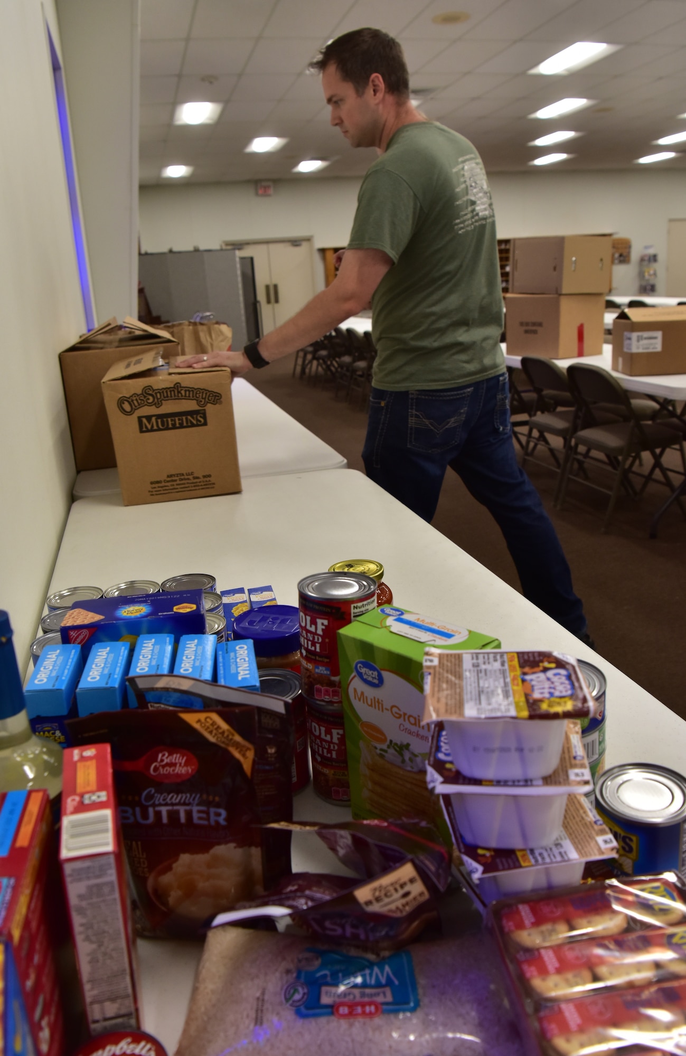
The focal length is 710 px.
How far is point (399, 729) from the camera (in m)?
0.611
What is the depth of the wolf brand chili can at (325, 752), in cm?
70.0
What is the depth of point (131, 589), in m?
1.046
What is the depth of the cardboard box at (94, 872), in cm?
45.0
